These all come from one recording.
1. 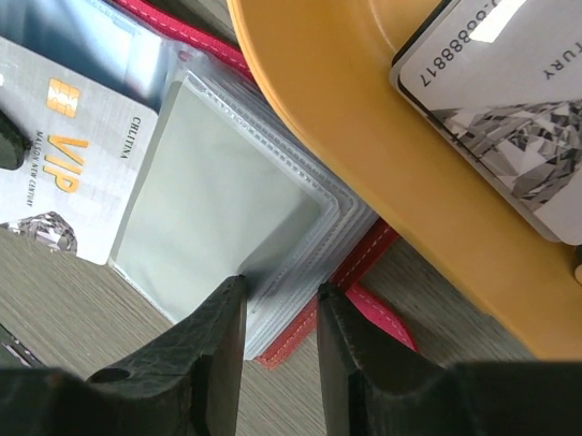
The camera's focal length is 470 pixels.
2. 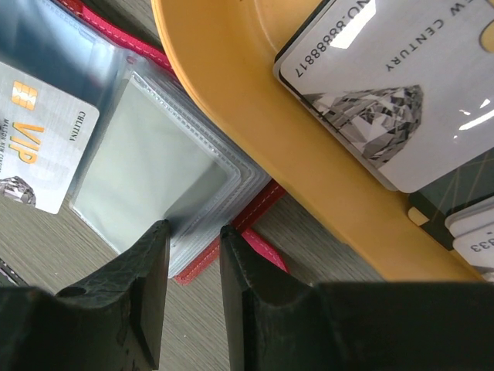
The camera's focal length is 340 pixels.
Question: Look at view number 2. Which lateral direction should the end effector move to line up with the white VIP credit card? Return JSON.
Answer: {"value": "right"}

